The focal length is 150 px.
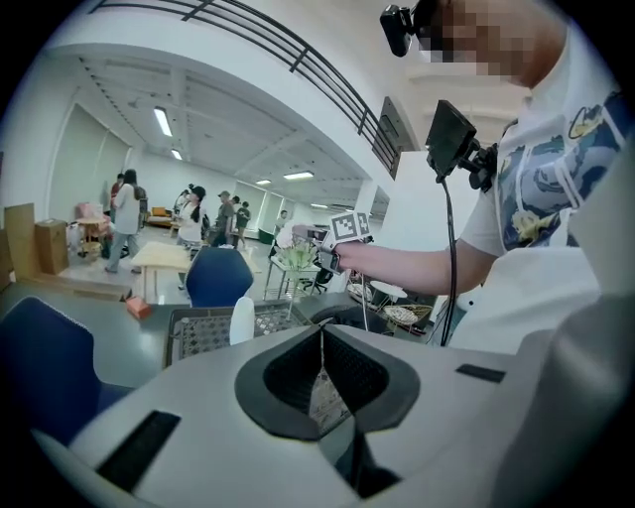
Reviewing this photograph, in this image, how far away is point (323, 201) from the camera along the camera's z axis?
5086mm

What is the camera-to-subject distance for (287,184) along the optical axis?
192.99 inches

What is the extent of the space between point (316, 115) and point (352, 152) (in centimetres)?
83.0

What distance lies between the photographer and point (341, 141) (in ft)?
6.130

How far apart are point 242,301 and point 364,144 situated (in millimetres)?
2867

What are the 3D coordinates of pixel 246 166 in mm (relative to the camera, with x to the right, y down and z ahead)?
(-2239, -2699, 4014)

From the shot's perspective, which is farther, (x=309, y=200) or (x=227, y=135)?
(x=309, y=200)

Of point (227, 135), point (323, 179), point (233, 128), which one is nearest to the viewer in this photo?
point (233, 128)

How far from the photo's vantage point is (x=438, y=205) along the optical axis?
2621 millimetres

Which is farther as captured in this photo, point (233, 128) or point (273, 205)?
point (273, 205)

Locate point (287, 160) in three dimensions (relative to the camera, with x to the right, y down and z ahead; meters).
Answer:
(-0.787, -2.325, 3.363)

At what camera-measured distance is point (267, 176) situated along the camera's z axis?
4699 millimetres

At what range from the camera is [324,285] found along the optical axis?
3.577 metres

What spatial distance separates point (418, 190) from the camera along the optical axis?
2876mm

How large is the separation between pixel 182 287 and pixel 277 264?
5.157 feet

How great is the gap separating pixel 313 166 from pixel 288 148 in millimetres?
868

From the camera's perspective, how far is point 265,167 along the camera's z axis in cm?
413.2

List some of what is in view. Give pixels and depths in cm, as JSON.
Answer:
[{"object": "vase", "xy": [241, 320], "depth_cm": 38.7}]
